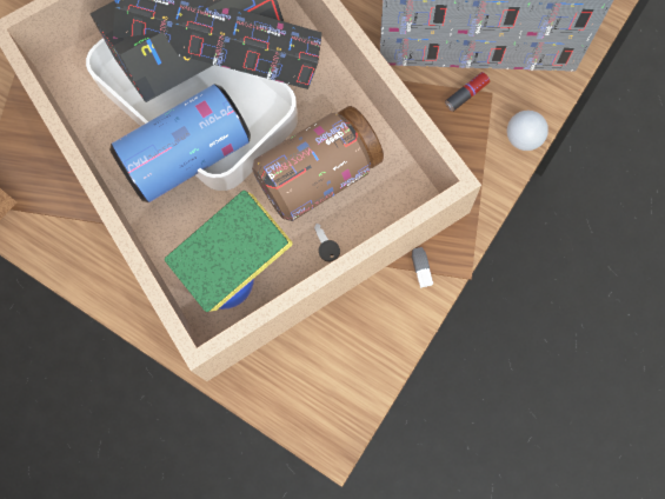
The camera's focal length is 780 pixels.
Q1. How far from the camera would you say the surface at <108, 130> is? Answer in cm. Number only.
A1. 79.5

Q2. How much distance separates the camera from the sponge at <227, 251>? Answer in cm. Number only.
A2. 66.1

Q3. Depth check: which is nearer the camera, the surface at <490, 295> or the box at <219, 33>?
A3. box at <219, 33>

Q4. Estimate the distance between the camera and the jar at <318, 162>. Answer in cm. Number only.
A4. 70.6

